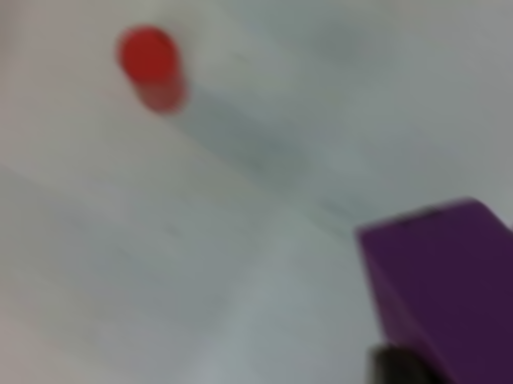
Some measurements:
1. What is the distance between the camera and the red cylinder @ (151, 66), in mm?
around 313 millimetres
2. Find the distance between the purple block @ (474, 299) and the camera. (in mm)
around 113 millimetres
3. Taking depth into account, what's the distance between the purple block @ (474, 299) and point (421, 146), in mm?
around 276 millimetres
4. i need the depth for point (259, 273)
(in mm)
around 363 millimetres
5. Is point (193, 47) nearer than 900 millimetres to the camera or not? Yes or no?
yes
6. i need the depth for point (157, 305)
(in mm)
around 357 millimetres
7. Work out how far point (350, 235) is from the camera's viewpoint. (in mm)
around 368 millimetres
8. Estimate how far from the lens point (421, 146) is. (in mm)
around 378 millimetres
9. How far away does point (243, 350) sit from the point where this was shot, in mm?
around 357 millimetres
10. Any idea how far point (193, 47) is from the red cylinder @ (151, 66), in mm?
around 71 millimetres
